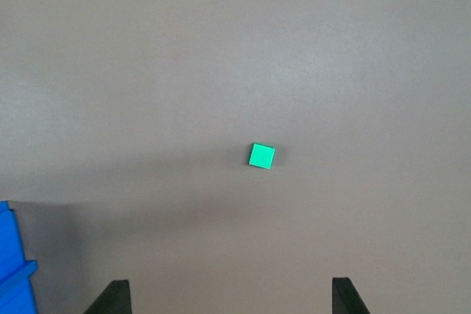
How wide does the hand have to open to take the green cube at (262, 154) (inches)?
1.5 in
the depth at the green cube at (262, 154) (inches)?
22.6 in
